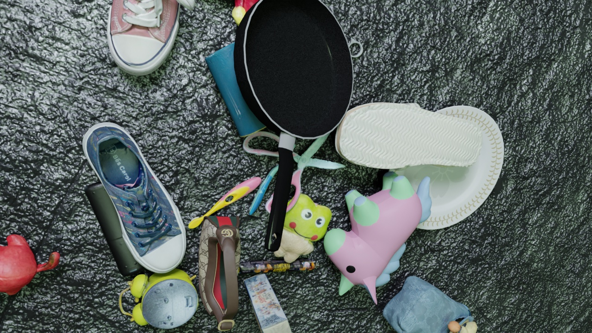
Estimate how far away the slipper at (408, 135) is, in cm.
69.3
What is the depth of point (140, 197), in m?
0.55
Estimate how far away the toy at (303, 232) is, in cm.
70.8
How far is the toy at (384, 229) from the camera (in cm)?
71.8
